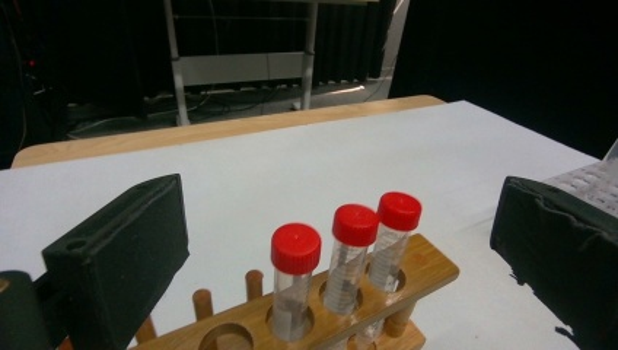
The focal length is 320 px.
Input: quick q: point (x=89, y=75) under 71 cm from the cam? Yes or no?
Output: No.
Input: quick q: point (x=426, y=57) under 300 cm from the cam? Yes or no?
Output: Yes.
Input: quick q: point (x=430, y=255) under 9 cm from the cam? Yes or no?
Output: No.
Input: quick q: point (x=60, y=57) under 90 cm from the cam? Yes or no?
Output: No.
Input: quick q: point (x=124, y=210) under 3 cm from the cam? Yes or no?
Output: No.
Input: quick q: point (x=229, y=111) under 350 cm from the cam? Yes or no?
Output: Yes.
